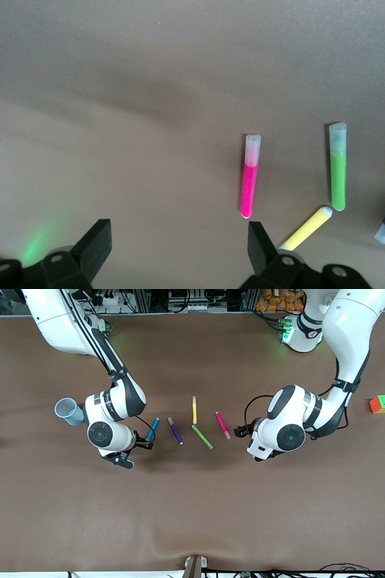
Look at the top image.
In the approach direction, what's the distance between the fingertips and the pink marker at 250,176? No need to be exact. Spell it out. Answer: Four inches.
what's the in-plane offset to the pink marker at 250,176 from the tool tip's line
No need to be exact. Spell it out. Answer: Right by three inches, then up by one inch.
